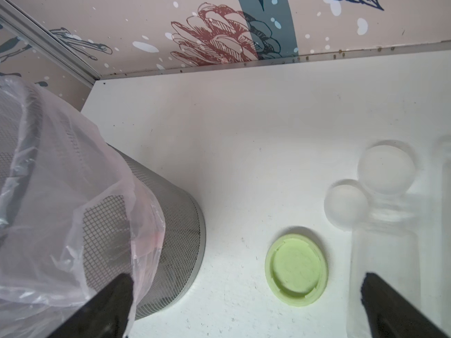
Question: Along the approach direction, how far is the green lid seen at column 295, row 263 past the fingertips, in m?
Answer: 0.152 meters

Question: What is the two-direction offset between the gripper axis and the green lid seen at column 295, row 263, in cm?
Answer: right: 6.5 centimeters and down: 17.2 centimeters

